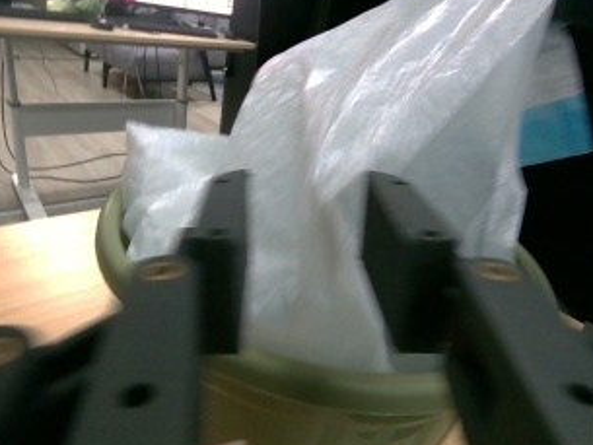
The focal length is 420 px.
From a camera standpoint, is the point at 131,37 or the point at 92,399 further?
the point at 131,37

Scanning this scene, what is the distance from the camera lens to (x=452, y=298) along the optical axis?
7.9 cm

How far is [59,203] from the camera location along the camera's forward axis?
5.730 ft

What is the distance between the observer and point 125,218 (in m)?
0.18

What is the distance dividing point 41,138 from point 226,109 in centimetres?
106.7

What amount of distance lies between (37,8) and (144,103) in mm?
549

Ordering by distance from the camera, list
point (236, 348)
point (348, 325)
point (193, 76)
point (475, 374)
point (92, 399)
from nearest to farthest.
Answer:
point (92, 399)
point (475, 374)
point (236, 348)
point (348, 325)
point (193, 76)

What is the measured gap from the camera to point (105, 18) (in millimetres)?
1580

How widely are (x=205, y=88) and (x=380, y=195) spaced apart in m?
4.02

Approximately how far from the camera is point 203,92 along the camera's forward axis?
3.79 m

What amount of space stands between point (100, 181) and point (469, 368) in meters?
2.15

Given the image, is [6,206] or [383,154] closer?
[383,154]

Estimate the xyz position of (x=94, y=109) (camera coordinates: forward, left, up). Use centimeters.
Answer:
(179.0, 87.8, 49.0)

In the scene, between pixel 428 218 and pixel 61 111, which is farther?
pixel 61 111

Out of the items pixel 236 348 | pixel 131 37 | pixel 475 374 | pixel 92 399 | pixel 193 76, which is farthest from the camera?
pixel 193 76

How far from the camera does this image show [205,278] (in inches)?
3.22

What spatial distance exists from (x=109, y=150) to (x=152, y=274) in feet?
8.19

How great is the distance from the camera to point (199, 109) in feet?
10.94

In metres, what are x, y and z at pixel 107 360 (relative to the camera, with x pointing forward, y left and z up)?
(0.055, 0.025, -0.018)

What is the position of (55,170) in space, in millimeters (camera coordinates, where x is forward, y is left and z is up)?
(2002, 1175, 256)

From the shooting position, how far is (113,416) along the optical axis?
47 millimetres

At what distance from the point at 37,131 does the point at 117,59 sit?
180.5 cm

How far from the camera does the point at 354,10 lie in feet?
4.98
